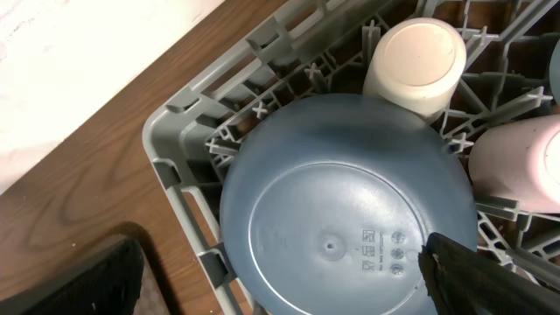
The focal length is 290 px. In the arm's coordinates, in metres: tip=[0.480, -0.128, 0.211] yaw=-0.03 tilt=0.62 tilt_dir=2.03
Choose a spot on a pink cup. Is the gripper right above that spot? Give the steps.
Pink cup: at (514, 160)
Spot straight below the gripper: (323, 225)
Offset right in the image ≈ 0.118 m
Offset up in the image ≈ 0.043 m
Image right, in the arm's axes = (cos(yaw), sin(yaw)) = (cos(-0.03), sin(-0.03)) = (1.000, -0.030)
Image up, in the arm's axes = (-sin(yaw), cos(yaw)) = (0.030, 1.000)
Move = offset right × image right + offset up × image up = 0.118 × (1.000, -0.030) + 0.043 × (0.030, 1.000) = (0.119, 0.039) m
Goal = tip + move = (0.480, -0.128) + (0.119, 0.039) = (0.599, -0.089) m
Distance to move = √(0.119² + 0.039²) = 0.125 m
Lined up (within 0.02 m)? 0.125 ≥ 0.02, so no
